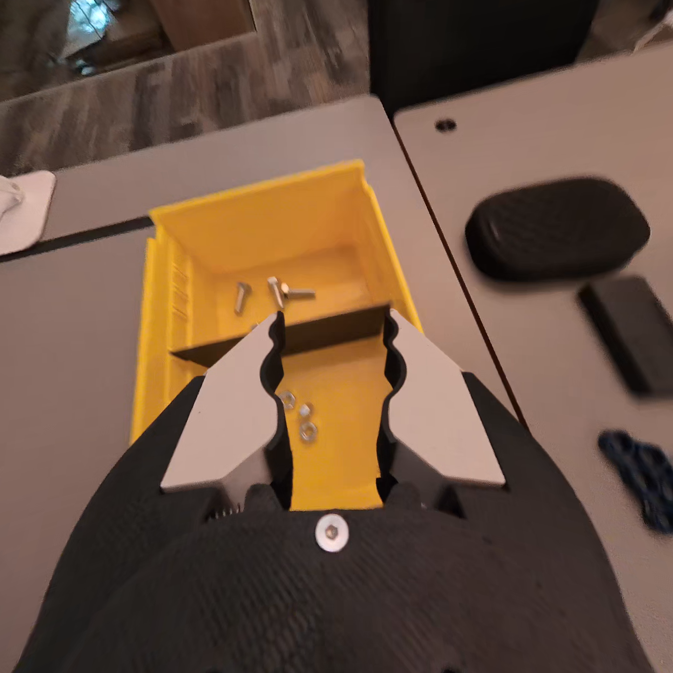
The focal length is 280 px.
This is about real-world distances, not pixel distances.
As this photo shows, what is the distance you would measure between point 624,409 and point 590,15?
2.531 feet

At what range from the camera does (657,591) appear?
0.772ft

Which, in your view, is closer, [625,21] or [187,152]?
[187,152]

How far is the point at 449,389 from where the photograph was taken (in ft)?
0.278

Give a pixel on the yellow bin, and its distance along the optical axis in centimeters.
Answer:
(255,204), 28.5 centimeters

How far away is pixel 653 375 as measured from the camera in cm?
27.6

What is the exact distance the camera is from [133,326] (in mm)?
350

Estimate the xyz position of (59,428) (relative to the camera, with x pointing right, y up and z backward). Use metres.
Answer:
(-0.306, -0.102, -0.312)

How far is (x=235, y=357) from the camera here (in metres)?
0.098

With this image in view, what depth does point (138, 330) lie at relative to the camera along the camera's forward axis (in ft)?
1.140

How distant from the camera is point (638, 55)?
1.552 feet

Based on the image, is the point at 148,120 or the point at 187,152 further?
the point at 148,120

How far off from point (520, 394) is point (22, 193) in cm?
77.3

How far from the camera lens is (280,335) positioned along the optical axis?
126mm

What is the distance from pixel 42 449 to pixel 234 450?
1.273ft

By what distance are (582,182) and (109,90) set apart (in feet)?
9.370

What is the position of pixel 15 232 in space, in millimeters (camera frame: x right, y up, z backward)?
(-486, 158, -428)

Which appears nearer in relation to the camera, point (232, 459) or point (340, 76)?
point (232, 459)
